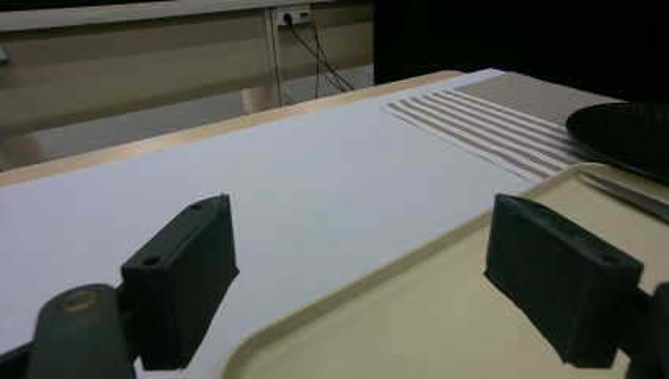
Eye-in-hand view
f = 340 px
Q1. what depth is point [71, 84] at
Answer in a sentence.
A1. From the viewpoint of this photo, point [71, 84] is 114.9 centimeters away.

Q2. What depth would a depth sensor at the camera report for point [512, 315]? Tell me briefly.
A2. Point [512, 315] has a depth from the camera of 21.0 centimeters.

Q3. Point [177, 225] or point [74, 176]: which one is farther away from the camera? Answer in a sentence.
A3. Measured from the camera, the farther of point [177, 225] and point [74, 176] is point [74, 176].

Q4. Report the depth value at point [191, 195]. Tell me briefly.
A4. The camera sees point [191, 195] at a depth of 33.0 centimeters.

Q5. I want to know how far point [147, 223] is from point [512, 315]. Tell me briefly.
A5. The distance of point [147, 223] from point [512, 315] is about 28.9 centimeters.

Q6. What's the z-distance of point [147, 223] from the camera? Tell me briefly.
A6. The picture puts point [147, 223] at a depth of 29.6 centimeters.

